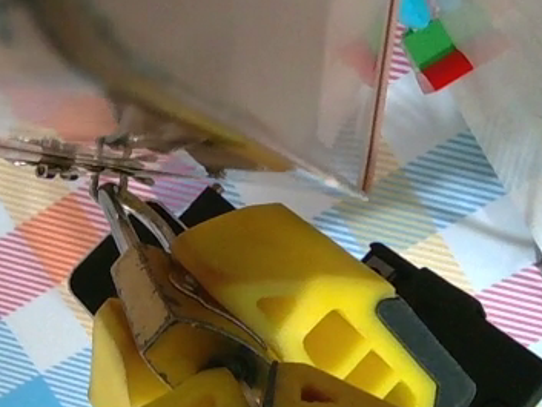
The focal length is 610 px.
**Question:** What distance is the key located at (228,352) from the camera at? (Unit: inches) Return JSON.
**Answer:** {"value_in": 3.7}

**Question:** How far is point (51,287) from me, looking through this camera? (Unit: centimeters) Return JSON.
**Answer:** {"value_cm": 75.0}

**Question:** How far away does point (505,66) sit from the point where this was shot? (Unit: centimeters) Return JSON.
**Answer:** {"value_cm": 37.5}

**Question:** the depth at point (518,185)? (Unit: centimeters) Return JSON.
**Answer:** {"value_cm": 54.3}

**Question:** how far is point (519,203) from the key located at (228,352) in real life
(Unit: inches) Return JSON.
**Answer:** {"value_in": 21.5}

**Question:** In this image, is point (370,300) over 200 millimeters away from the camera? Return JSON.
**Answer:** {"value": false}

